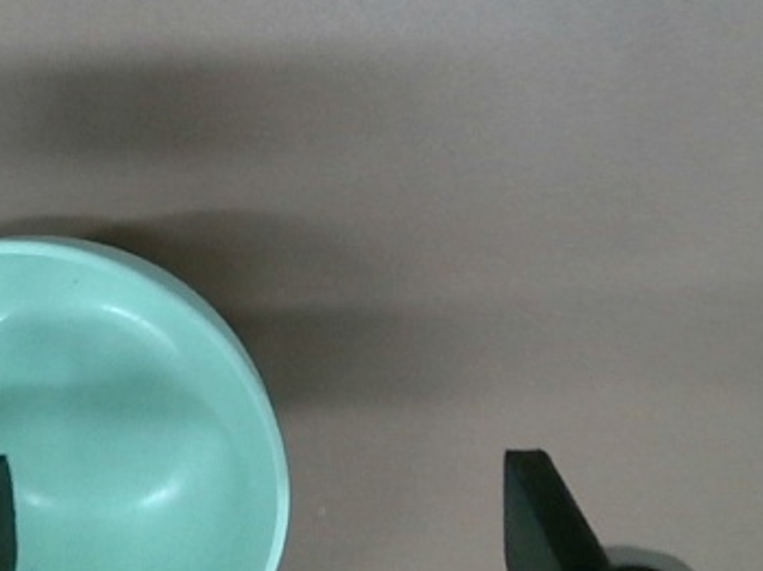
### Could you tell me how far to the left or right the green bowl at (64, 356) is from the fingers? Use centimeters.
left: 6.4 centimeters

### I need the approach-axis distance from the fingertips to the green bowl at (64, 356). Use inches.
3.5 inches

